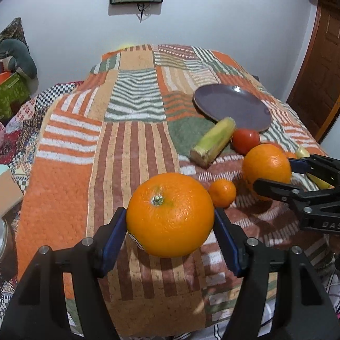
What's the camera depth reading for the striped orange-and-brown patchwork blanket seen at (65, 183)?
It's 18.4 cm away.
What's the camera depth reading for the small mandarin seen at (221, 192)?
It's 17.5 cm away.
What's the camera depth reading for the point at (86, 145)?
It's 23.4 cm away.
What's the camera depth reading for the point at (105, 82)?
It's 36.9 cm away.
